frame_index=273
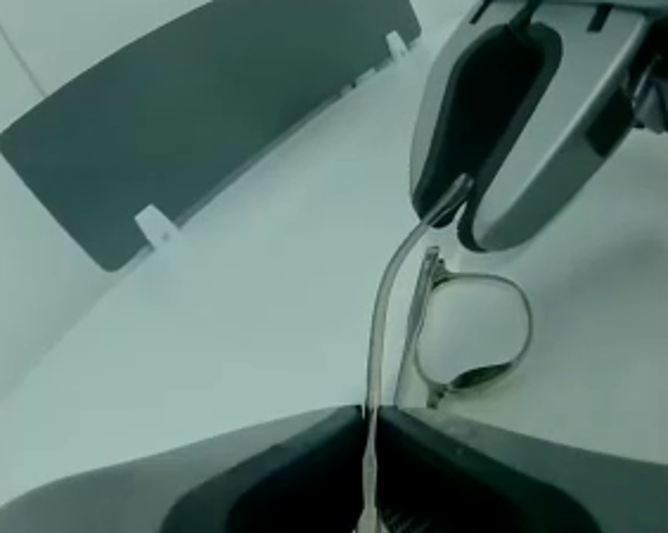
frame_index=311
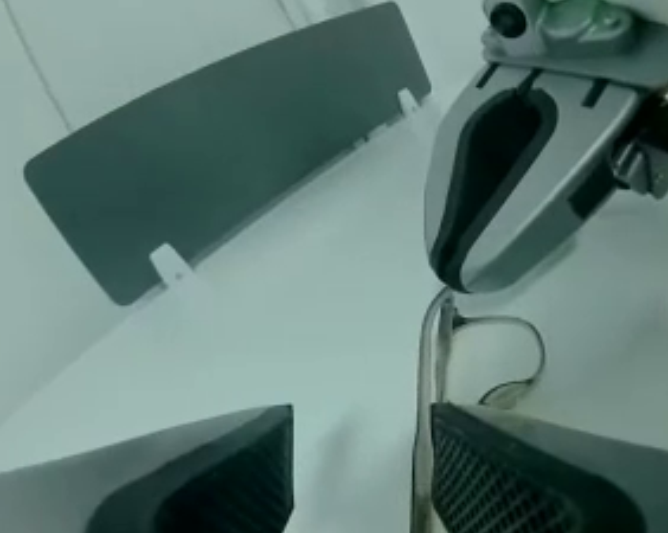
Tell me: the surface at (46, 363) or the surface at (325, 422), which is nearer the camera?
the surface at (325, 422)
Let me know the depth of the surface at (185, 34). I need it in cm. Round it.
59 cm
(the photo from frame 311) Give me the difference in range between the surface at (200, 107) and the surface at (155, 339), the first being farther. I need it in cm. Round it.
12 cm
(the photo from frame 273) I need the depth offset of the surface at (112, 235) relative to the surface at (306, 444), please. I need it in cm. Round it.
37 cm
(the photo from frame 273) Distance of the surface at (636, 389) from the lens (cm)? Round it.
10 cm
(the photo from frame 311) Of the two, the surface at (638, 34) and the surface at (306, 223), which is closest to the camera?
the surface at (638, 34)
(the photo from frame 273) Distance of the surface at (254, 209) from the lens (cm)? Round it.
42 cm
